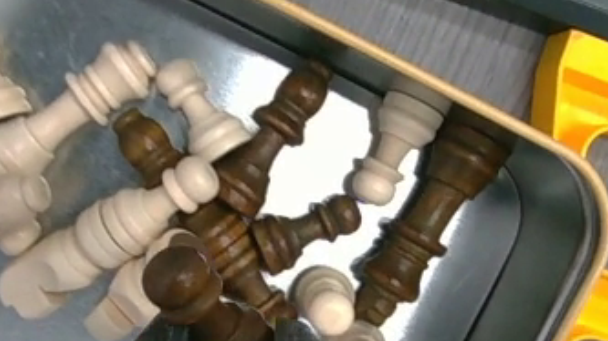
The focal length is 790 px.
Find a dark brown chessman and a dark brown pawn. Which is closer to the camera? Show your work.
Dark brown chessman: at (227, 329), depth ~ 13.5 cm
Dark brown pawn: at (282, 117), depth ~ 19.5 cm
Depths: 13.5 < 19.5
Closer: dark brown chessman
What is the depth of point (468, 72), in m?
0.212
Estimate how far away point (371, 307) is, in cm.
20.0
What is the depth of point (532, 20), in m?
0.204
